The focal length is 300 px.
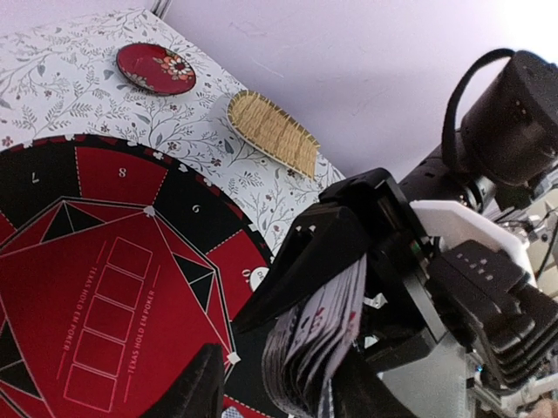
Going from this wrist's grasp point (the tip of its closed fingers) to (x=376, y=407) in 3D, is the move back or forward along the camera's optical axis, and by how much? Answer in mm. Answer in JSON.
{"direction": "back", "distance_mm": 39}

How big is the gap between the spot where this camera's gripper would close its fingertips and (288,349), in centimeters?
0.5

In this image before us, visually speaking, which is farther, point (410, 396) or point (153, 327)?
point (410, 396)

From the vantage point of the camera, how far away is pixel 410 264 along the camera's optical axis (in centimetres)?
13.0

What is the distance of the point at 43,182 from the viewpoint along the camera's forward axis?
270 millimetres

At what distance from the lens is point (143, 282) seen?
0.294 metres

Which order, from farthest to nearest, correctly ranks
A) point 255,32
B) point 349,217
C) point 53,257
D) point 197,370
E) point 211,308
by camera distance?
point 255,32 > point 211,308 > point 53,257 > point 349,217 > point 197,370

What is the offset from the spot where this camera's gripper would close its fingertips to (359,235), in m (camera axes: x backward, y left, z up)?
(-0.029, -0.035, 0.039)

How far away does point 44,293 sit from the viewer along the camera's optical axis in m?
0.219

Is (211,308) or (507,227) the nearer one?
(211,308)

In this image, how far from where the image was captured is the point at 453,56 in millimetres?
506

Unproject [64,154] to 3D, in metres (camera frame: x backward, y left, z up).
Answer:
(-0.303, 0.266, 0.063)

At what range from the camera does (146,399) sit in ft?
0.746

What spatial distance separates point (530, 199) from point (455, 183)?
0.275ft

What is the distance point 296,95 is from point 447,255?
657 mm

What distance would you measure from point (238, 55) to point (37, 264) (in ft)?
2.088

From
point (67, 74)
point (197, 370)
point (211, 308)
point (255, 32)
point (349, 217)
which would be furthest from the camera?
point (255, 32)

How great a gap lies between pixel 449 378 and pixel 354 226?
691mm

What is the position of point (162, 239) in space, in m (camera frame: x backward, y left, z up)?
(-0.336, 0.136, -0.041)

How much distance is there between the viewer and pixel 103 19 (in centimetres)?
47.5

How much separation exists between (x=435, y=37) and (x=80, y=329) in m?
0.759

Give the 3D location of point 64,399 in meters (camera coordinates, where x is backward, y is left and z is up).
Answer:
(-0.181, 0.191, -0.175)

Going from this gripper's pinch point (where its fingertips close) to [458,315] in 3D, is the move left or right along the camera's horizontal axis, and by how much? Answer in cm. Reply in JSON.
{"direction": "right", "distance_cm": 6.2}

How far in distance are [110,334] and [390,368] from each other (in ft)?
0.831

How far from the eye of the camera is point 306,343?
0.293 feet

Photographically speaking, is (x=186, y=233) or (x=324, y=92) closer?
(x=186, y=233)

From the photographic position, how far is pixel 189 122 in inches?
18.67
